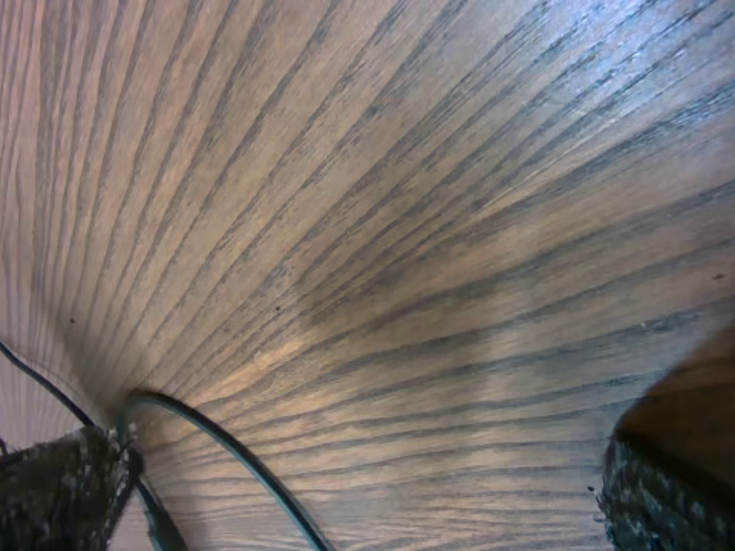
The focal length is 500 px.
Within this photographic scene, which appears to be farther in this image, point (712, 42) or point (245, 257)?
point (245, 257)

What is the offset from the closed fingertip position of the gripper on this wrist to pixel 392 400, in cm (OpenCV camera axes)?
(0.6, -0.2, 3.4)

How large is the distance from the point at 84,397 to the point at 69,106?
18.8 centimetres

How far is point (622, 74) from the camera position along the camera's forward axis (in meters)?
0.070

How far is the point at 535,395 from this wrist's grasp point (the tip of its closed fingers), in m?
0.037

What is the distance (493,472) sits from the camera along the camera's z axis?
0.390 ft

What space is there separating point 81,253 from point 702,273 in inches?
8.30

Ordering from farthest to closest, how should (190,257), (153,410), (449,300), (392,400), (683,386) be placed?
1. (153,410)
2. (190,257)
3. (392,400)
4. (449,300)
5. (683,386)

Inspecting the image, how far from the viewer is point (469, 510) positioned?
0.130 metres

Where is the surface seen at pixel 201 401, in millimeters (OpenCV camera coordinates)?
(-65, 50, 196)

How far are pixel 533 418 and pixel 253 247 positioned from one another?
8.2cm

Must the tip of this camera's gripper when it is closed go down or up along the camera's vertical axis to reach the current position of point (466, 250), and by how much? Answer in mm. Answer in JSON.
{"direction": "up", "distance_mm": 39}

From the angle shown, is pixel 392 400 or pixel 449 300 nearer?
pixel 449 300

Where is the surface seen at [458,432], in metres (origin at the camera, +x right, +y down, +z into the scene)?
(0.022, 0.038, 0.120)

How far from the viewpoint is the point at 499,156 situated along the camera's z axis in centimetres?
8.6

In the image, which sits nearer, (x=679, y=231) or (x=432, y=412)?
(x=679, y=231)

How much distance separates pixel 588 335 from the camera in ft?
0.295

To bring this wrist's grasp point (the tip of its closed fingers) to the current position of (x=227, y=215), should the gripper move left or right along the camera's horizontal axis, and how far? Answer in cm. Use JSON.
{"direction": "left", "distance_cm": 3.8}

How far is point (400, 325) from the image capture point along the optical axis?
0.116 meters

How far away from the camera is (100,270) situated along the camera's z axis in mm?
199

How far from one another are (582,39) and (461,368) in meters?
0.069

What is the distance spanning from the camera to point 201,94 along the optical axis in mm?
122

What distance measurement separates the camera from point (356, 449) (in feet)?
0.485

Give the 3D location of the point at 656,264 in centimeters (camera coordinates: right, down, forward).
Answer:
(4.6, -0.2, 7.8)

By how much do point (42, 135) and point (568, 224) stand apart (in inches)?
7.28

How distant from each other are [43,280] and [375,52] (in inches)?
8.86

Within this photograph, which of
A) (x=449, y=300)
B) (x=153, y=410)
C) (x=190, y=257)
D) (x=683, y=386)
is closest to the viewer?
(x=683, y=386)
